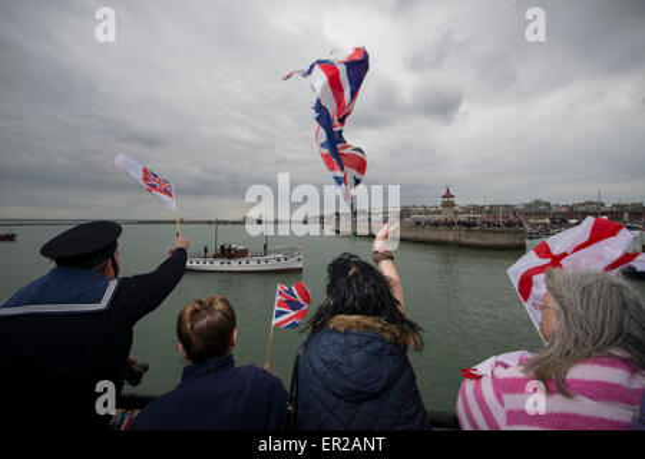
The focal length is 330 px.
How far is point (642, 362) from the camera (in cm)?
107.9
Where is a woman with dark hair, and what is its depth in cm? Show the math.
Pixel: (360, 350)
Edge pixels: (356, 429), (386, 224)
Apparent size = sqrt((386 - 356)**2 + (429 - 224)**2) = 207 px
True size ~ 77.5 cm
Distance from the camera = focal length * true size / apparent size = 330 * 77.5 / 207 = 123.6 cm
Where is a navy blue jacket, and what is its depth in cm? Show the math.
Pixel: (218, 400)
Edge pixels: (135, 418), (285, 392)
Apparent size = sqrt((285 - 135)**2 + (418 - 392)**2) = 152 px
True size ~ 53.7 cm
Distance from the camera = focal length * true size / apparent size = 330 * 53.7 / 152 = 116.6 cm
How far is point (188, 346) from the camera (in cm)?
125.3
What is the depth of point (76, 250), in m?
1.383
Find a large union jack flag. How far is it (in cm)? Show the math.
Pixel: (336, 115)
Edge pixels: (334, 60), (350, 204)
Apparent size = sqrt((350 - 334)**2 + (204 - 60)**2) = 145 px
True size ~ 129.9 cm
Distance from the camera = focal length * true size / apparent size = 330 * 129.9 / 145 = 295.6 cm
